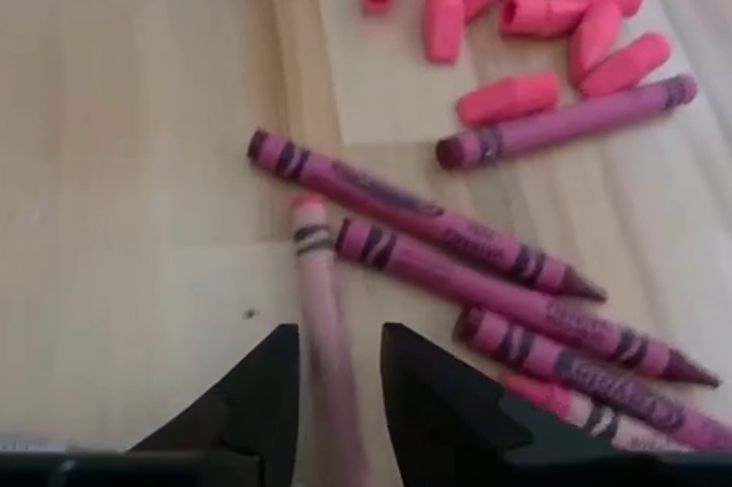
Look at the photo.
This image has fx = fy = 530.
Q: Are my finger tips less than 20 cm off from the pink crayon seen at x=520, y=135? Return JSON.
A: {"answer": true}
